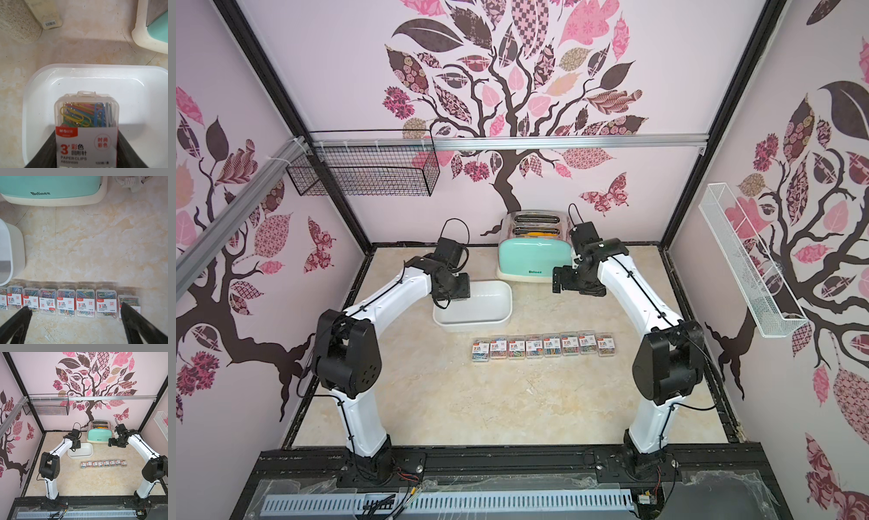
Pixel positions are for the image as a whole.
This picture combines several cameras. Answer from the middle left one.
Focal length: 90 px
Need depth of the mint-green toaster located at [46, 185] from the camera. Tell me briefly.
Depth: 18 cm.
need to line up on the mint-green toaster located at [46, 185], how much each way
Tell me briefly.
Jog 6 cm left and 12 cm up.
